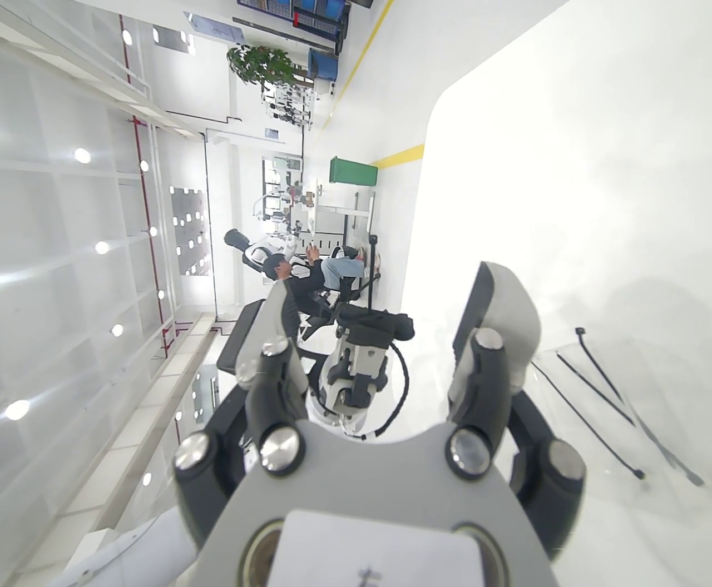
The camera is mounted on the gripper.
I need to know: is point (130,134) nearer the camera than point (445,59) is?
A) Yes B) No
B
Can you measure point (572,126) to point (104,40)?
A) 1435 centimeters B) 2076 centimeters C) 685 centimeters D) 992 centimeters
C
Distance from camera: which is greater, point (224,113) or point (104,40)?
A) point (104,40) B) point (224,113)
B
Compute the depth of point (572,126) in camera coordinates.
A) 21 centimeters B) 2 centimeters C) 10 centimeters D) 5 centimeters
A
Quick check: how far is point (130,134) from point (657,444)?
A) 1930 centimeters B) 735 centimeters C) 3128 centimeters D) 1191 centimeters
B
